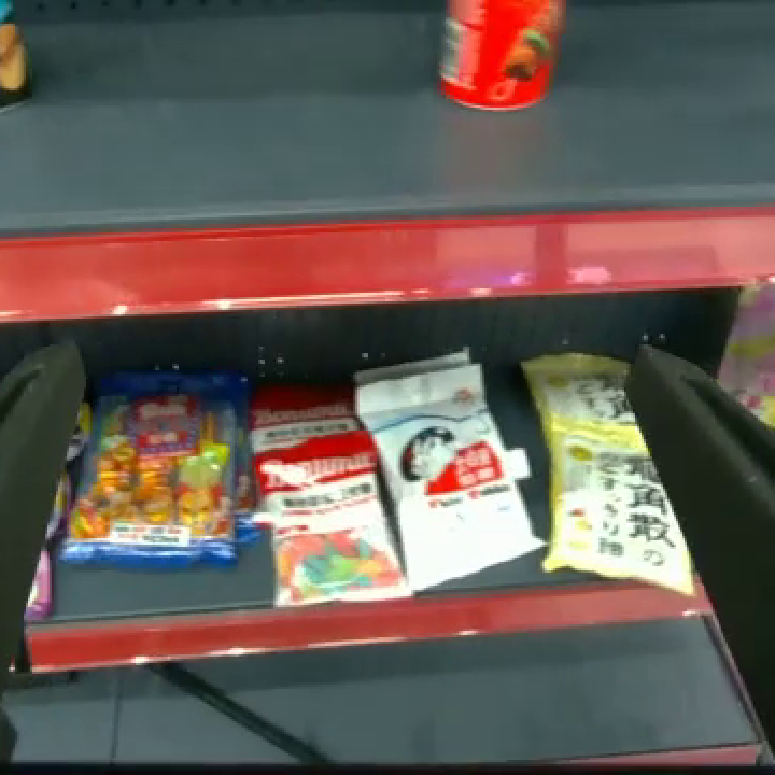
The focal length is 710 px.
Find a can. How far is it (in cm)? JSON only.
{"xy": [502, 33], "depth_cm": 40.3}
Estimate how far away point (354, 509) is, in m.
0.67
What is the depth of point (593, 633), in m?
1.03
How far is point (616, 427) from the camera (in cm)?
76.6
